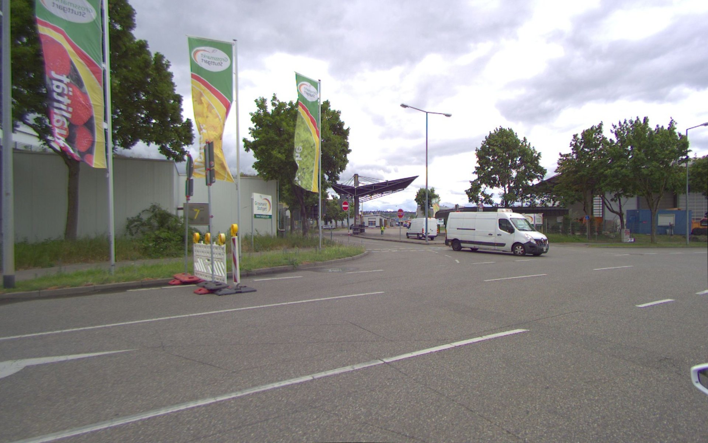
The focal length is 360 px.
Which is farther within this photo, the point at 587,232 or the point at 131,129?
the point at 587,232

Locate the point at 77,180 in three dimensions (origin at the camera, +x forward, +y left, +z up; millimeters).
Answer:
(16164, 12446, 1880)

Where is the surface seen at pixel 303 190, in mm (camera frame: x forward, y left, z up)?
(32226, 4695, 2869)

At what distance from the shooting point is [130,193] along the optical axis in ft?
56.1

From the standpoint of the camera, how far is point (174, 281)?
9.48m

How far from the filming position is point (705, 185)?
38113 millimetres

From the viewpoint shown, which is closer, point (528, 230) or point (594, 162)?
point (528, 230)

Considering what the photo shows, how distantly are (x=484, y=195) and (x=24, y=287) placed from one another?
44216 millimetres

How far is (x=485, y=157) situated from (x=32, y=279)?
146ft

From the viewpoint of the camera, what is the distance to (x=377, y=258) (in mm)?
15339

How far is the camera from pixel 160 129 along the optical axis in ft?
51.5

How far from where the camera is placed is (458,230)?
903 inches

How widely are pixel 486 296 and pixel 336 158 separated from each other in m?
17.3

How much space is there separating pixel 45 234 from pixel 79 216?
55.2 inches

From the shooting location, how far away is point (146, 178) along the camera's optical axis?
17365mm

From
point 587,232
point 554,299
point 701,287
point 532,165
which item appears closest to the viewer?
point 554,299

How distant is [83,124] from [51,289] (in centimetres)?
443

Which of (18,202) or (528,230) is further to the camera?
(528,230)

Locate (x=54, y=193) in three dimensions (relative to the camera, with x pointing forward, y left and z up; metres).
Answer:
(15.97, 13.29, 1.29)

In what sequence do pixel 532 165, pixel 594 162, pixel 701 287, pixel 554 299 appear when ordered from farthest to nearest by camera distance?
pixel 532 165
pixel 594 162
pixel 701 287
pixel 554 299

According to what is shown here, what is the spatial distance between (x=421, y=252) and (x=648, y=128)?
1172 inches

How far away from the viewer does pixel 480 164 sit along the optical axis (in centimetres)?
4766

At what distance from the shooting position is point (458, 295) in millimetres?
7584
